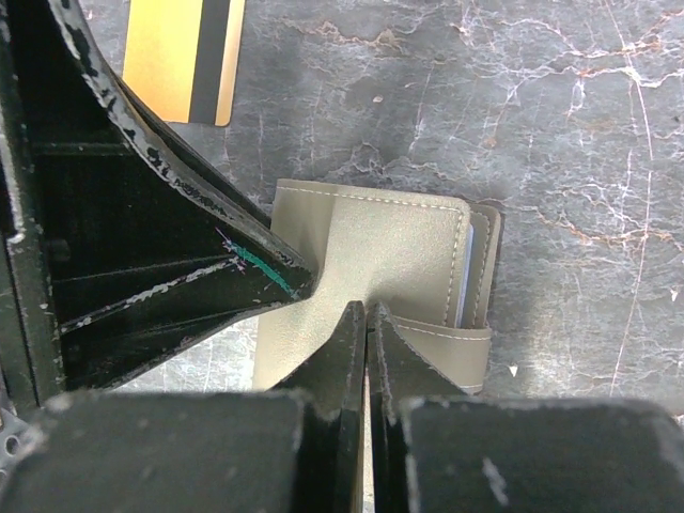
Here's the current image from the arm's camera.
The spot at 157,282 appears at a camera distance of 0.117m.
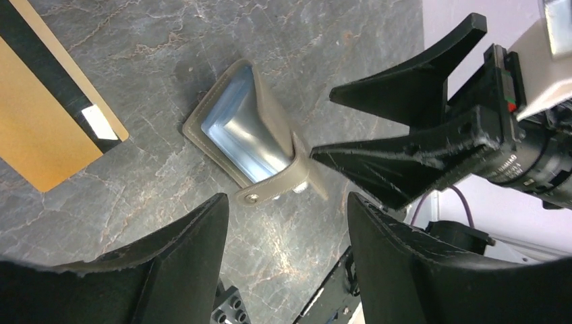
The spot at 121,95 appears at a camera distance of 0.174m.
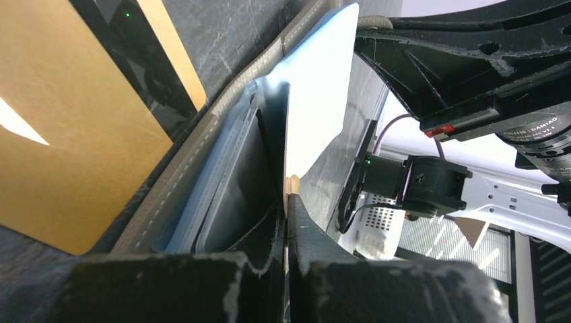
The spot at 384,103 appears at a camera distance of 0.621m.
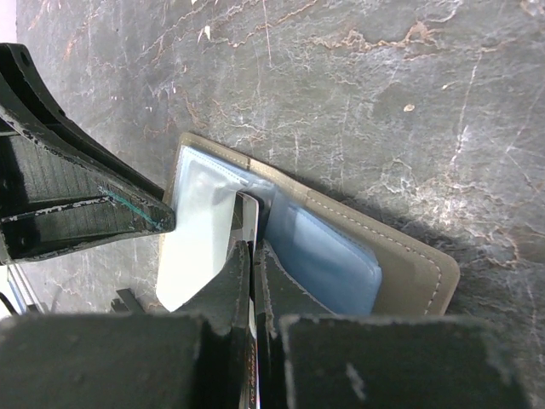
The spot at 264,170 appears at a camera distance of 0.163m.
